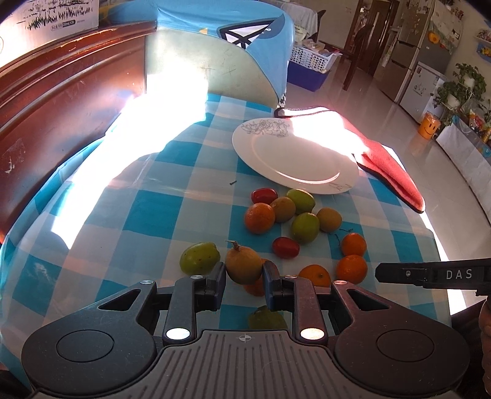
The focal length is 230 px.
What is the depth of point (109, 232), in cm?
21.2
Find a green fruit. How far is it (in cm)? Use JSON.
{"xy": [198, 259], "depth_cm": 19.0}
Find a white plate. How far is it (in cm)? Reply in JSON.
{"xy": [309, 158], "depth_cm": 35.4}
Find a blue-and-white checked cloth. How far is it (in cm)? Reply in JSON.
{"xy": [172, 198], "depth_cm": 25.5}
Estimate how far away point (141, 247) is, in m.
0.209
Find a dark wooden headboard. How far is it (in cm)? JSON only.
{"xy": [77, 101], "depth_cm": 23.4}
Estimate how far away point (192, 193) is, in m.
0.266
